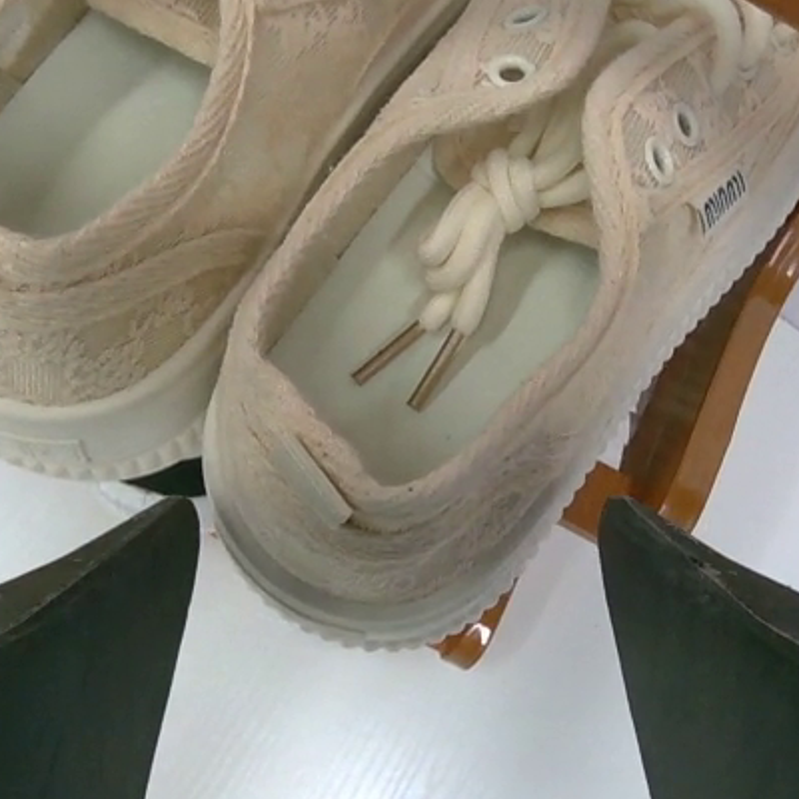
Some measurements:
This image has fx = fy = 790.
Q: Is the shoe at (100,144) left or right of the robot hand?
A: left
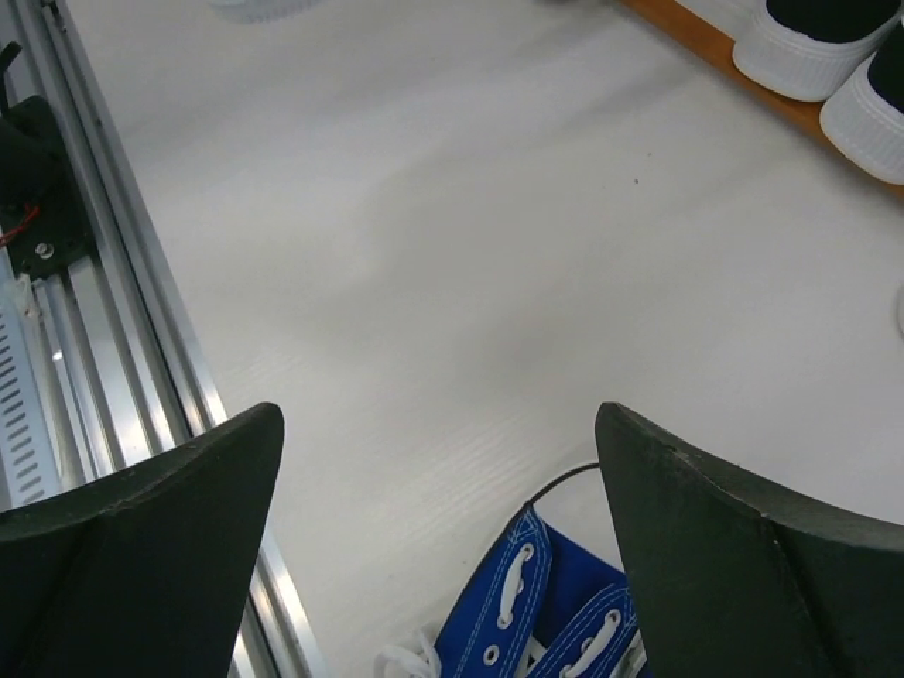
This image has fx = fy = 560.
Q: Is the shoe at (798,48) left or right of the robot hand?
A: right
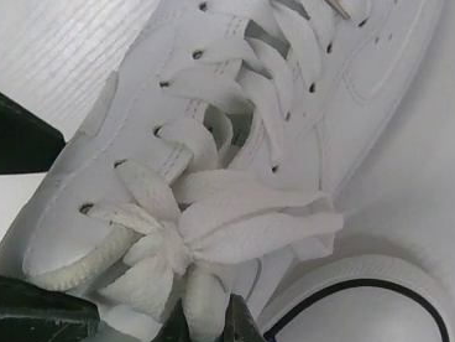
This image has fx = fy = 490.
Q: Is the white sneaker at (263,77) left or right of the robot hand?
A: right
